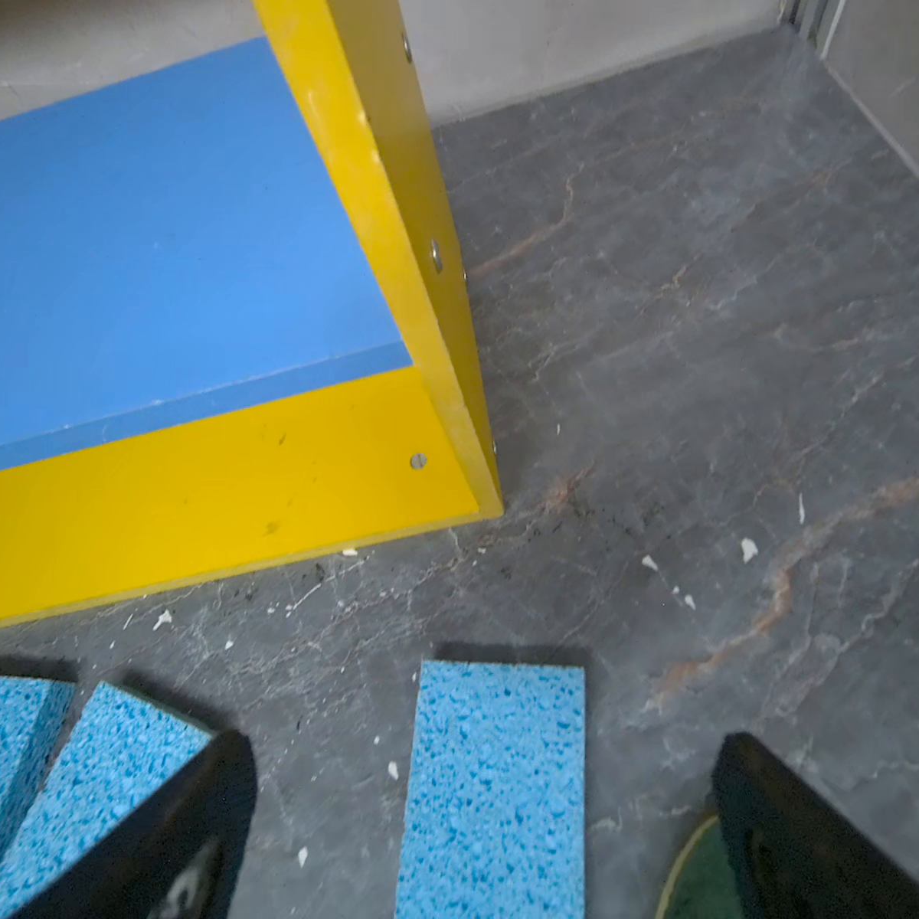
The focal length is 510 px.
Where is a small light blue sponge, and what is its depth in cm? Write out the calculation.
Pixel: (496, 786)
Edges: (408, 790), (583, 791)
Size in the image = sqrt((583 - 408)^2 + (791 - 790)^2) = 175 px
True size ≈ 7.5 cm
Distance = focal length * true size / size in the image = 510 * 7.5 / 175 = 21.9 cm
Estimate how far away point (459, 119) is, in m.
0.458
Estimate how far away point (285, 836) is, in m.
0.236
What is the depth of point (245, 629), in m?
0.280
